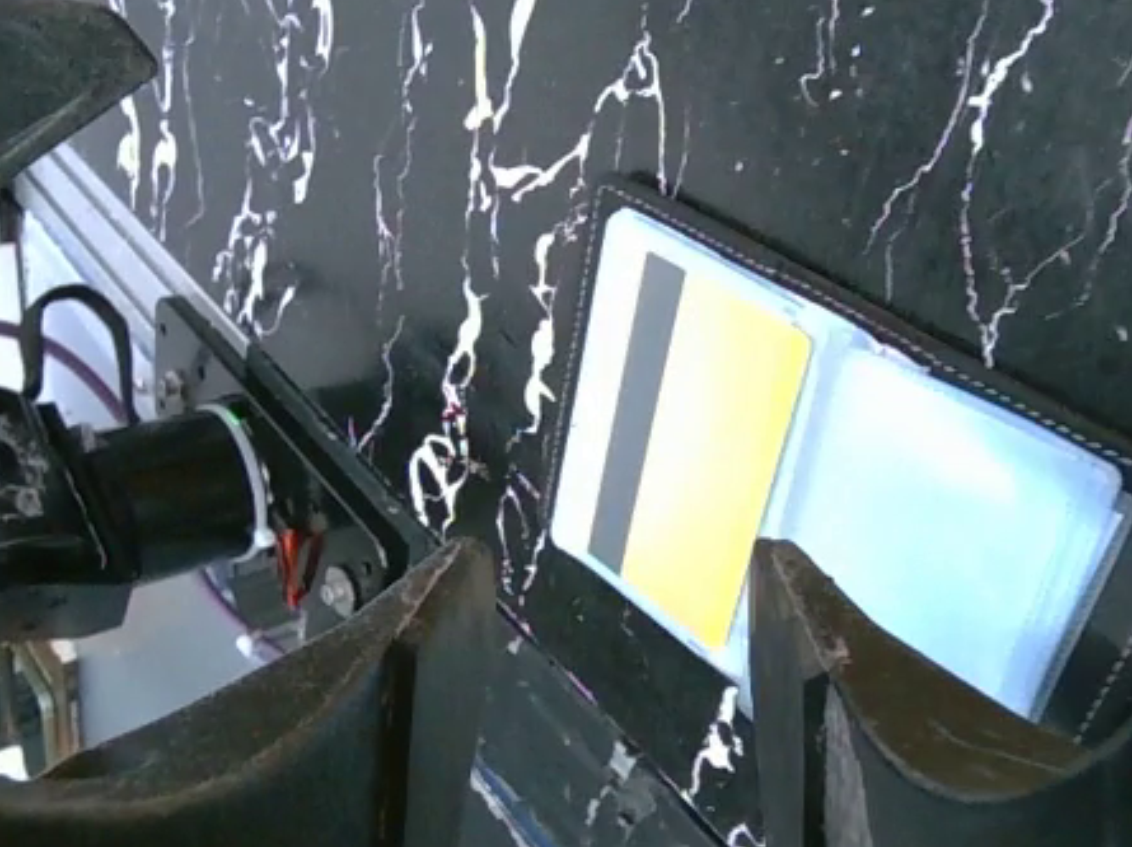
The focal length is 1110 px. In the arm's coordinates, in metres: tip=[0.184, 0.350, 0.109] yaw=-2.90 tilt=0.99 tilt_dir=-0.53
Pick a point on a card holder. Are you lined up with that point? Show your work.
Card holder: at (769, 410)
Spot straight below the gripper: (962, 447)
Gap right in the picture ~ -0.047 m
Gap up in the picture ~ -0.001 m
Picture right, in the arm's axes = (cos(yaw), sin(yaw)) = (cos(-2.90), sin(-2.90)) = (-0.971, -0.239)
Picture up, in the arm's axes = (-sin(yaw), cos(yaw)) = (0.239, -0.971)
Move = gap right * picture right + gap up * picture up = -0.047 * (-0.971, -0.239) + (-0.001) * (0.239, -0.971) = (0.045, 0.012) m
Goal = tip + move = (0.184, 0.350) + (0.045, 0.012) = (0.229, 0.362) m
Distance to move = sqrt(0.045**2 + 0.012**2) = 0.047 m
Lined up (within 0.02 m)? 0.047 >= 0.02, so no
